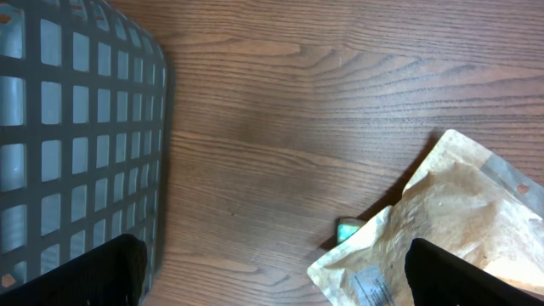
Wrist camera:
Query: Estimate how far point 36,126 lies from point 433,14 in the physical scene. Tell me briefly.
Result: 36.0 cm
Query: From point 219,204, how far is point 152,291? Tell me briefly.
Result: 17.6 cm
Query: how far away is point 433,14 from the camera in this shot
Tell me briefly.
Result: Maybe 29.0 cm.
